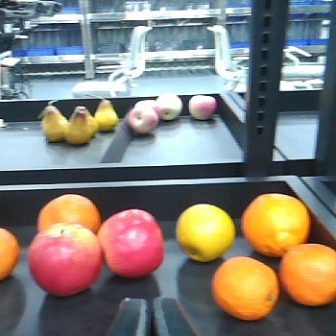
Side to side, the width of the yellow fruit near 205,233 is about 8.1 cm.
